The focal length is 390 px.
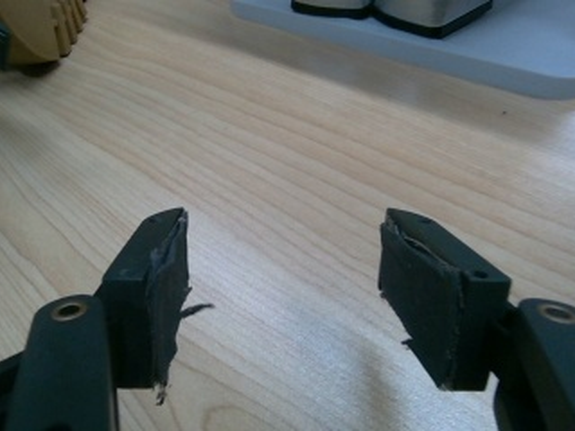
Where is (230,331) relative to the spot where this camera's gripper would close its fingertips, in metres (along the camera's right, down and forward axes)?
(-0.019, 0.036, 0.027)

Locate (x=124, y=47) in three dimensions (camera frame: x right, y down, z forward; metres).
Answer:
(-0.119, -0.123, 0.274)

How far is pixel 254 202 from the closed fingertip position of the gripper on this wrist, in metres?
0.066

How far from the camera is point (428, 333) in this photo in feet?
0.273

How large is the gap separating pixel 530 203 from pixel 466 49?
0.098m

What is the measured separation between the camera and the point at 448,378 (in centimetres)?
7.8

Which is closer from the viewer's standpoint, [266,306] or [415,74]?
[266,306]

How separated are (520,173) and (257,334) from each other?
0.428 ft

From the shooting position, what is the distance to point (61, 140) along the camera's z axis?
0.215 metres

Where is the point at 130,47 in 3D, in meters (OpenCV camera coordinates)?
(-0.115, -0.122, 0.274)

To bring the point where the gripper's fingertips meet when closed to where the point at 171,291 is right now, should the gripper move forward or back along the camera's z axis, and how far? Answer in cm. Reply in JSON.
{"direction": "back", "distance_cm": 3.1}

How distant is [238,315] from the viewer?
143 millimetres

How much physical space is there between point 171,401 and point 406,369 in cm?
7.8

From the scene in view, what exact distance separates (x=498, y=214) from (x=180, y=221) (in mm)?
131

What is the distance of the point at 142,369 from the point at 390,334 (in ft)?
0.299

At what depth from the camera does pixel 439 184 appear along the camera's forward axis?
17.5cm

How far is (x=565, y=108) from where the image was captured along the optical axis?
19.8cm

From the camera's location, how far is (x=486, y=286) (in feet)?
0.233

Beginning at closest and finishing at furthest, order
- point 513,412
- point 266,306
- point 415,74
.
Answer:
point 513,412
point 266,306
point 415,74

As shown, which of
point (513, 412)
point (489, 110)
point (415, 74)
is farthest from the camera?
point (415, 74)

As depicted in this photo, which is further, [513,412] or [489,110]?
[489,110]

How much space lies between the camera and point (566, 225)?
6.24 inches

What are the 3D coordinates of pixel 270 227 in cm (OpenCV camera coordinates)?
(-0.8, 0.5, 16.7)

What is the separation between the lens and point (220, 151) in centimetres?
19.8

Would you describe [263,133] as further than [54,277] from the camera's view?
Yes

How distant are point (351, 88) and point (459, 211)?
95 mm

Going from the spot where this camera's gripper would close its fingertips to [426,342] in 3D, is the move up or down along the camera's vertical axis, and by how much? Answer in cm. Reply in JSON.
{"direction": "down", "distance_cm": 2.0}
